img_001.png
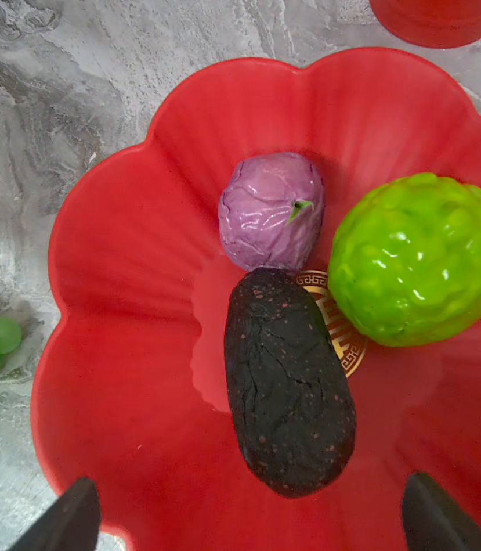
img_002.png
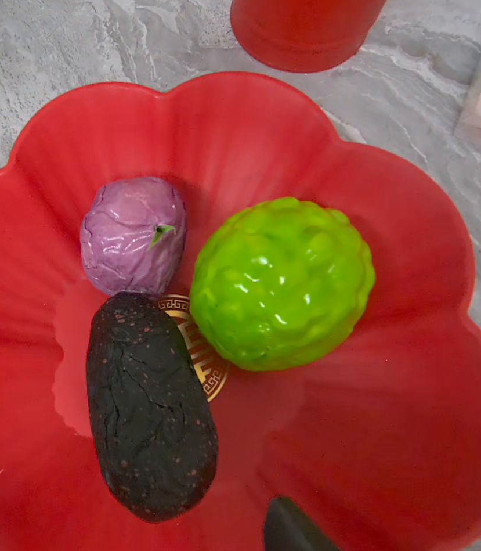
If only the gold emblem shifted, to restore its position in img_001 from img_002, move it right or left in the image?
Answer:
Right.
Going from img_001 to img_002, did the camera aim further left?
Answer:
No.
